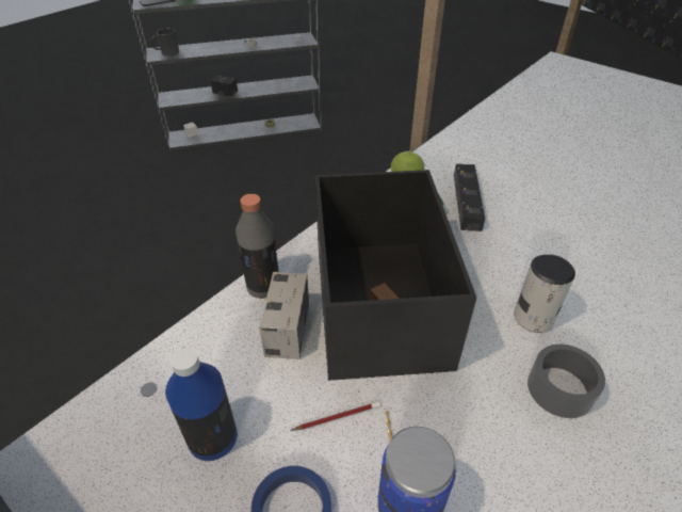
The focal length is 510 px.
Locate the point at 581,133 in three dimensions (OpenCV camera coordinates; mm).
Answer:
(618, -314, 1306)

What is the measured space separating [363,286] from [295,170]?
71.53 inches

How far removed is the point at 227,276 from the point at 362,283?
1.262 meters

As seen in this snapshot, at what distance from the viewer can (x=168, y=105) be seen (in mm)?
2623

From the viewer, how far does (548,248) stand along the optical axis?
990 mm

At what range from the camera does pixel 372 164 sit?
2.672 meters

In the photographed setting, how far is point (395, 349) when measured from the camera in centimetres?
73.3

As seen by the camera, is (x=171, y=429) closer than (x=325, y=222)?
Yes

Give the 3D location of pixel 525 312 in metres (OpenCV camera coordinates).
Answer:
(0.299, 0.091, 0.822)

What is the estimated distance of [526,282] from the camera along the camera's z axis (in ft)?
2.626

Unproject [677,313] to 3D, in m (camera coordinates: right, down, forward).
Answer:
(0.576, 0.098, 0.870)

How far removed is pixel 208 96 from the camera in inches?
106.00

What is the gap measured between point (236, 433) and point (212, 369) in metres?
0.133

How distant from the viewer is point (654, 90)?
4.879 feet

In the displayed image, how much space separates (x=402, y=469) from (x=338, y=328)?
0.209 m

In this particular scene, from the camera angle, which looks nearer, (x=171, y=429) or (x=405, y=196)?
(x=171, y=429)

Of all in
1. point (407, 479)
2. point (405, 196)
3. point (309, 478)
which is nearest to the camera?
point (407, 479)

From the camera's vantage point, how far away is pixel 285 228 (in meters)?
2.295

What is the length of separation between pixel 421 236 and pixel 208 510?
0.570 metres

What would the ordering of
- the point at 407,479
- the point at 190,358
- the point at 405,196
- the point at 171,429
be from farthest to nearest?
1. the point at 405,196
2. the point at 171,429
3. the point at 190,358
4. the point at 407,479

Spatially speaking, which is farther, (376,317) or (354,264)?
(354,264)

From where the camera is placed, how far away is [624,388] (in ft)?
2.502

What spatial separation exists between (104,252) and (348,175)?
65.76 inches
